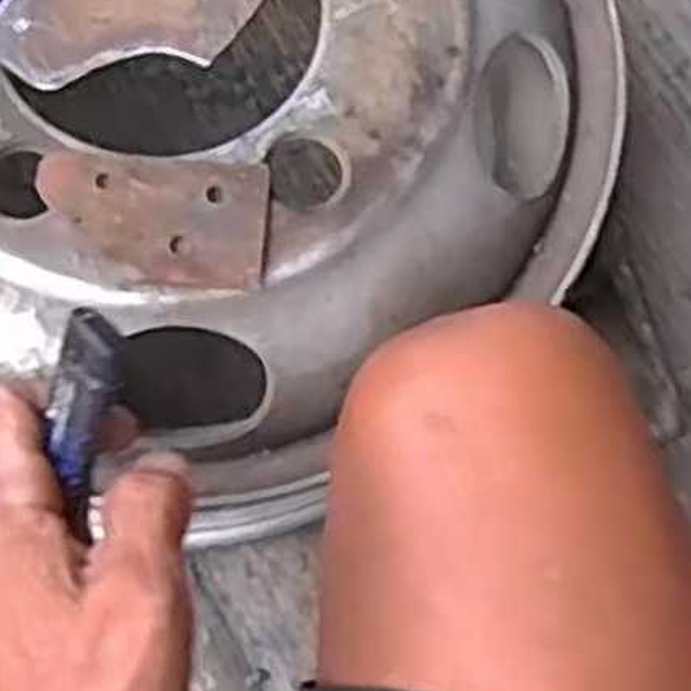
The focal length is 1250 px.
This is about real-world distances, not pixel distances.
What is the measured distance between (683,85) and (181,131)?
1.039ft

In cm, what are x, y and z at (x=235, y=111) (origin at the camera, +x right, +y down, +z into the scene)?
(-6.9, -14.8, 77.7)

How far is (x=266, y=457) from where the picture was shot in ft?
1.80

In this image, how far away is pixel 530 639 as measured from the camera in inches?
16.08

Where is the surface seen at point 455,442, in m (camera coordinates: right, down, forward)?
(0.035, 0.031, 0.429)

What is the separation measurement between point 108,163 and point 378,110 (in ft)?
0.40

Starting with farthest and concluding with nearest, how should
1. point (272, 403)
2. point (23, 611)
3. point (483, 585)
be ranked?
point (272, 403)
point (483, 585)
point (23, 611)

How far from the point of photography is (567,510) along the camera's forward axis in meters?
0.42

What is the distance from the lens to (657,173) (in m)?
0.79

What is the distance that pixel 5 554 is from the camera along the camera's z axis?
0.34 meters

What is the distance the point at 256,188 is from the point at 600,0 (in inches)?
8.33

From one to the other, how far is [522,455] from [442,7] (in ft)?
0.77

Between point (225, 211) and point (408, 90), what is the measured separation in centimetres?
10.1

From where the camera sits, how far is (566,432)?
42.8cm

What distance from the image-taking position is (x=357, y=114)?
546 millimetres

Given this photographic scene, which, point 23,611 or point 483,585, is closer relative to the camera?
point 23,611

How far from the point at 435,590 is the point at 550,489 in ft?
0.16

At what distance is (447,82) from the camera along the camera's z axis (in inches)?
21.88

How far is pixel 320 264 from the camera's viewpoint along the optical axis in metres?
0.53

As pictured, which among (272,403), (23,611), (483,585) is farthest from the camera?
(272,403)

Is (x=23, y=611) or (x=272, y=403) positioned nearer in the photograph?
(x=23, y=611)

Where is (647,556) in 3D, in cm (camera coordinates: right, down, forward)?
(9.6, 6.7, 43.1)
